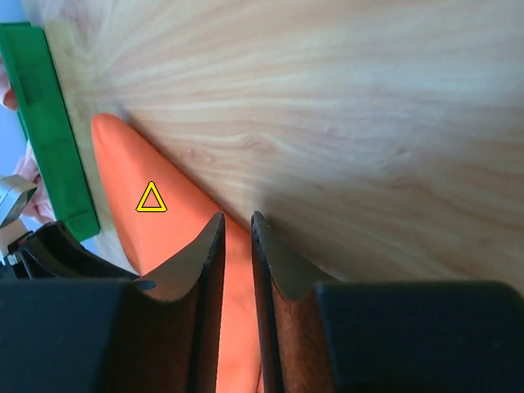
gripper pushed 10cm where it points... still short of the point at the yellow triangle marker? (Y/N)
N
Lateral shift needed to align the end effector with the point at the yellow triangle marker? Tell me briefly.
From here, 5.5cm to the left.
